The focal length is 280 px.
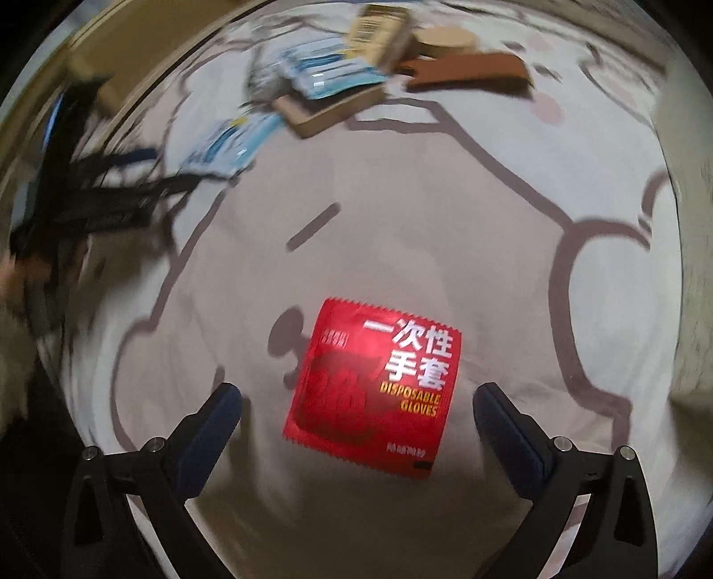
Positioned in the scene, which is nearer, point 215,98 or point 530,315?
point 530,315

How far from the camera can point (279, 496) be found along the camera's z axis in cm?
10.3

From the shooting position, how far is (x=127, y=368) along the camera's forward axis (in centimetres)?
13.7

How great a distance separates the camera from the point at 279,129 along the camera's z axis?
0.165 meters

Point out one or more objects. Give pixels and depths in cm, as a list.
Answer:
- printed white bedsheet (513, 267): 10.8 cm

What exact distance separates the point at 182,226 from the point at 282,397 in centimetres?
14.0

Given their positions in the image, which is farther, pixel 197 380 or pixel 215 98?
pixel 215 98

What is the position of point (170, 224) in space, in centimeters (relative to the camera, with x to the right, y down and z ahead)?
(-14.1, -6.4, 16.5)

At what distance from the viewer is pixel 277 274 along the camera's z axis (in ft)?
0.432

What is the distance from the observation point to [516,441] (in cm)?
7.0

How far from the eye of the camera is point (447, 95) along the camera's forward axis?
0.466 feet

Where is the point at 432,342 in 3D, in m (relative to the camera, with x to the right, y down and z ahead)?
(0.027, 0.012, 0.102)

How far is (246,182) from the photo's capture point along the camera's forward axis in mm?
156

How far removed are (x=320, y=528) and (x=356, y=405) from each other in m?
0.067

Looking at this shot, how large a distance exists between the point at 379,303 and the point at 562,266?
88 millimetres

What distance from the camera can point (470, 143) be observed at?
0.420 feet

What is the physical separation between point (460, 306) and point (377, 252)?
44 millimetres

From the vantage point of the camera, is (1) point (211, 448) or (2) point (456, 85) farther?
(2) point (456, 85)
